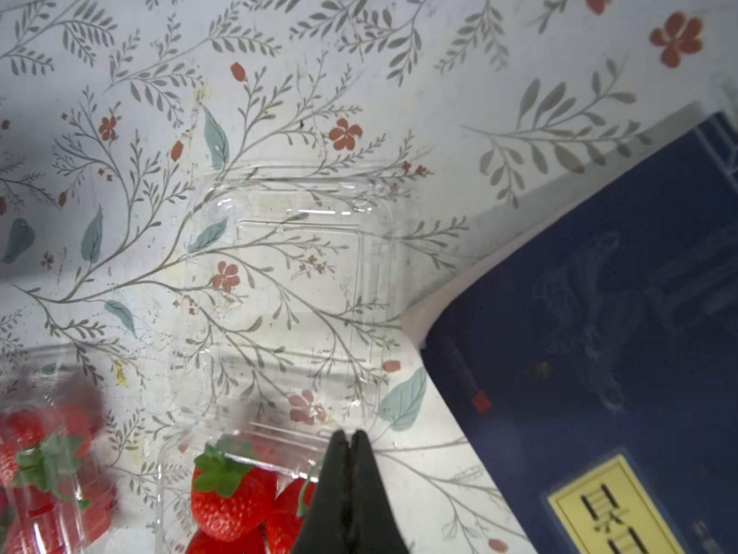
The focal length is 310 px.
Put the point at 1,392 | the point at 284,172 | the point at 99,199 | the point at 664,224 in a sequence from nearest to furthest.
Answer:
the point at 664,224 < the point at 284,172 < the point at 99,199 < the point at 1,392

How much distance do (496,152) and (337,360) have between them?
0.372ft

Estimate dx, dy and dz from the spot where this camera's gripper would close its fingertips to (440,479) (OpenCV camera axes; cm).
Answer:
(3.7, 3.9, 5.2)

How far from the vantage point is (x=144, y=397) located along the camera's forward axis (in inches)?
6.91

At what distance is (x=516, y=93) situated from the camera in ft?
0.43

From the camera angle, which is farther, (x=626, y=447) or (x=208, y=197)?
(x=208, y=197)

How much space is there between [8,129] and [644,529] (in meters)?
0.37

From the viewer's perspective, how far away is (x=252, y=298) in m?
0.16

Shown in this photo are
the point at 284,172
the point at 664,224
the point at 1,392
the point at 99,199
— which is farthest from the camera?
the point at 1,392

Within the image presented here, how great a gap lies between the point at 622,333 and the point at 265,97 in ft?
0.58

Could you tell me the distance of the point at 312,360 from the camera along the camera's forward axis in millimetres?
155

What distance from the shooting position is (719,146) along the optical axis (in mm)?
112

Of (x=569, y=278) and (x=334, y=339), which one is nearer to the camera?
(x=569, y=278)

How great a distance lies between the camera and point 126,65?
16.1 cm

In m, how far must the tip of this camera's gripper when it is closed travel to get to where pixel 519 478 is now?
0.07

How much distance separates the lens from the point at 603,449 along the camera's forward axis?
117 mm

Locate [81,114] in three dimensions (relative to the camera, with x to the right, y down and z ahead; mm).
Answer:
(-166, -88, 169)

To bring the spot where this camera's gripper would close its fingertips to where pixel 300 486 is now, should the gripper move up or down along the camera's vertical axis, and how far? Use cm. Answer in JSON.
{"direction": "down", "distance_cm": 4.8}

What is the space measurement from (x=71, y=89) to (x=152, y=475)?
8.48 inches

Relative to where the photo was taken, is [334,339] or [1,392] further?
[1,392]

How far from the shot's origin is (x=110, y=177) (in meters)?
0.17

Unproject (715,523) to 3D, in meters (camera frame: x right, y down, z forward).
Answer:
(0.119, 0.079, 0.115)

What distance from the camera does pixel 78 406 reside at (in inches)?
7.16

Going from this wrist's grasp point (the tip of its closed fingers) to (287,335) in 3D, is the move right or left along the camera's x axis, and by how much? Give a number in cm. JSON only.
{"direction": "left", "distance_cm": 3.8}

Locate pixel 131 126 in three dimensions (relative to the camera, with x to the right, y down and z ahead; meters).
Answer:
(-0.132, -0.078, 0.164)

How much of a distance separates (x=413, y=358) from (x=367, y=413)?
3.5cm

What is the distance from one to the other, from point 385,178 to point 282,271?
0.07 metres
